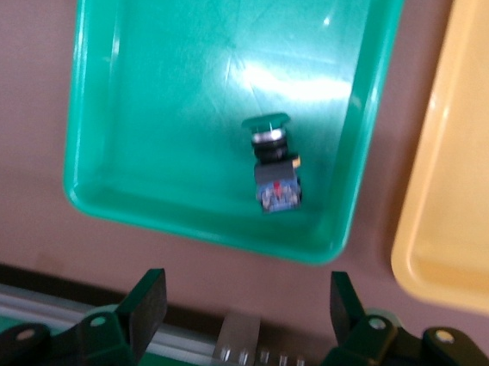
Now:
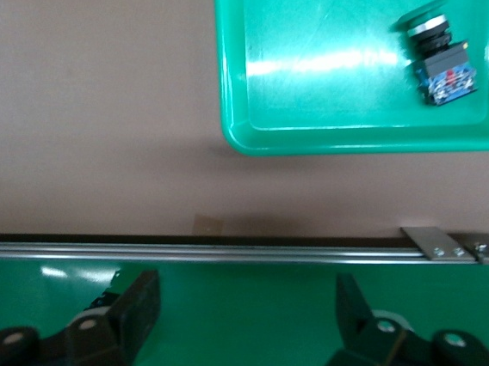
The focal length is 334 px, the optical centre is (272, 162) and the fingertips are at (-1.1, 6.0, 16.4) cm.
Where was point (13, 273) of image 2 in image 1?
out of view
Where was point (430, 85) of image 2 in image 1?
[259, 191]
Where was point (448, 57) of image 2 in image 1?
[278, 171]
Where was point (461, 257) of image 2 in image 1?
[243, 365]
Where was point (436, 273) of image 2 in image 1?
out of view
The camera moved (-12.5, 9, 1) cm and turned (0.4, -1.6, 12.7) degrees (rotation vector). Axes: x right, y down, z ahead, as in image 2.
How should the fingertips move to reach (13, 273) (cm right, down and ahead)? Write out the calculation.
In image 1: out of view, so can't triangulate
Estimated depth ≈ 28.0 cm
Right of the camera ≈ -22.0 cm
Down from the camera ≈ 9.4 cm
Offset = (right, down, depth) - fingertips = (-22.0, 9.4, 28.0) - (-1.1, 6.0, 16.4) = (-20.9, 3.4, 11.6) cm
If I closed now, would that point be between the fingertips? no
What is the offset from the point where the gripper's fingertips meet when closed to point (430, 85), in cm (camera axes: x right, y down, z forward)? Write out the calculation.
In image 1: (259, 191)
Lens distortion: small
Without the rotation = (259, 191) rotated by (-0.4, 1.6, -12.7) degrees = (275, 194)
Parallax in x = 275 - 430 = -155 px
Pixels from centre = 275 - 272 = 3 px
Depth = (focal length · move right - pixels from centre · move ahead) / parallax = (334 · (-12.5) - 3 · 1) / (-155) = (-4175 - 3) / (-155) = -4178 / (-155) = 27.0 cm
Right of the camera = (x - centre x) · depth / focal length = (430 - 272) · 27.0 / 334 = 12.8 cm
Down from the camera = (y - centre y) · depth / focal length = (85 - 162) · 27.0 / 334 = -6.2 cm
Offset = (right, down, depth) - fingertips = (12.8, -6.2, 27.0) - (-1.1, 6.0, 16.4) = (13.9, -12.2, 10.6) cm
If I closed now, would that point be between the fingertips? no
